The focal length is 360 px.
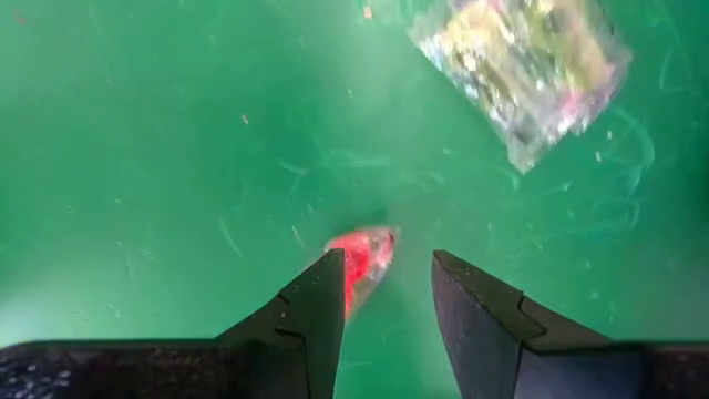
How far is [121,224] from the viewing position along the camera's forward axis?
14.8 cm

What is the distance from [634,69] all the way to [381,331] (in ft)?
0.55

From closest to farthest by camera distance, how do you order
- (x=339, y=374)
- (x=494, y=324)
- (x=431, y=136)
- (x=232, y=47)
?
(x=494, y=324)
(x=232, y=47)
(x=431, y=136)
(x=339, y=374)

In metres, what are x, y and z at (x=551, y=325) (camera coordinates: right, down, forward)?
(0.034, 0.022, 0.063)

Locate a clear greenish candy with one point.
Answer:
(521, 71)

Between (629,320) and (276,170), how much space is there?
0.21m

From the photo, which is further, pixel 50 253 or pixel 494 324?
pixel 50 253

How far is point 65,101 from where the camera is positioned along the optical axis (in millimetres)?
131

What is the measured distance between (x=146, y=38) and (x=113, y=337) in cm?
13.2

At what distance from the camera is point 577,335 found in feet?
0.20

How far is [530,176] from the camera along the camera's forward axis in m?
0.17

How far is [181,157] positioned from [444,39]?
0.372 feet

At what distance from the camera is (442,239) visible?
17.0cm

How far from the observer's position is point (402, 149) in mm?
153

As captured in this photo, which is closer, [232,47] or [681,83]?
[232,47]

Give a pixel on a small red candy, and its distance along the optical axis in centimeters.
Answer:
(360, 257), 15.0 centimeters

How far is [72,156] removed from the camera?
0.14m

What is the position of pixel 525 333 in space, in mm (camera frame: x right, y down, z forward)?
(29, 22, 61)

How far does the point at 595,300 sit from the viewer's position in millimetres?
196
